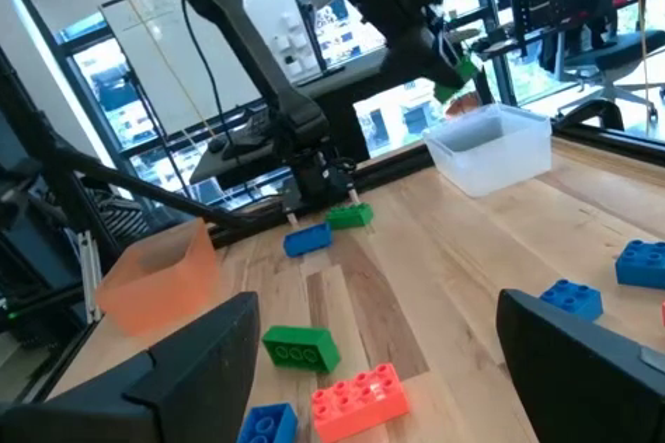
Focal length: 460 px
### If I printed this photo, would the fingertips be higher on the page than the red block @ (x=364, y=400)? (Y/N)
Y

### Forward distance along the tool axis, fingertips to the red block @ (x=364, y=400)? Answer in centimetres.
15.5 centimetres

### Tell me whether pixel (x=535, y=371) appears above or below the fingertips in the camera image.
Below

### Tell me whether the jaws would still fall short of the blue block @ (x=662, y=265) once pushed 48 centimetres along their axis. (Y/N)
N

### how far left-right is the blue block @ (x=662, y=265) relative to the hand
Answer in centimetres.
Right by 22.2 centimetres

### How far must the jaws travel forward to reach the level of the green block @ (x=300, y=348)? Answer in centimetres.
22.8 centimetres

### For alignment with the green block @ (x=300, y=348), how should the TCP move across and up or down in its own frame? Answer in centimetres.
Left by 4.4 centimetres and down by 17.0 centimetres

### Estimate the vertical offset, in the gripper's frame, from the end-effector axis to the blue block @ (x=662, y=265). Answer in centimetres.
Down by 8.1 centimetres

